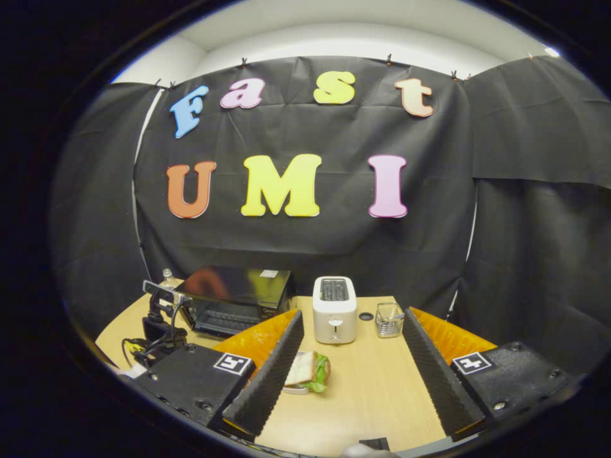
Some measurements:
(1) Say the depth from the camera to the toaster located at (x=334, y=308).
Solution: I'd say 485 mm.
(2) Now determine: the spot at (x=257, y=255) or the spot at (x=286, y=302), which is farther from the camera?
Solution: The spot at (x=257, y=255) is the farther one.
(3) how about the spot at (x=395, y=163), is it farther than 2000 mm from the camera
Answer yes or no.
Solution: No
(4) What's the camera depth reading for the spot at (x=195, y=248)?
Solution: I'd estimate 953 mm.
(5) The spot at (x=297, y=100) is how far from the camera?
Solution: Maybe 784 mm.
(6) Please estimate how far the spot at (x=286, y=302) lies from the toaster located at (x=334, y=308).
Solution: The distance is about 142 mm.
